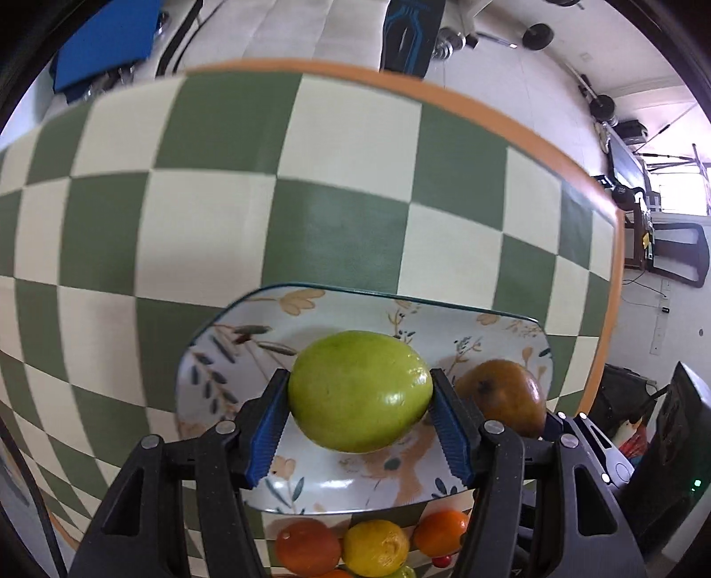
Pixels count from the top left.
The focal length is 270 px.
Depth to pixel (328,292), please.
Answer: Roughly 5.0 inches.
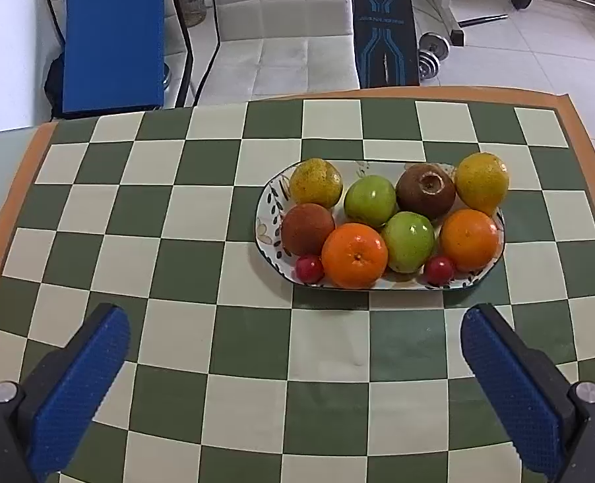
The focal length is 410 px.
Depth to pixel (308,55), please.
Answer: Roughly 41.5 inches.
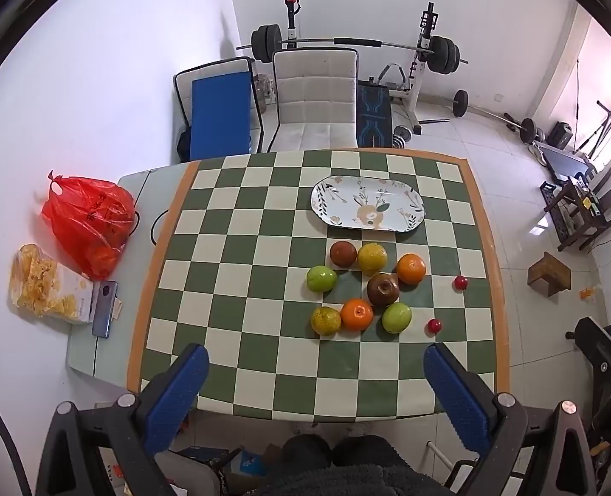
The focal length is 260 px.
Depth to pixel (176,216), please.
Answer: Roughly 26.4 inches.
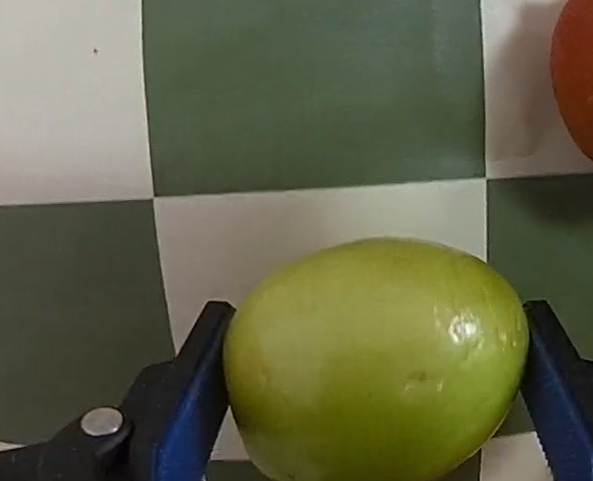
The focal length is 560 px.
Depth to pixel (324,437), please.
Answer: Roughly 3.4 inches.
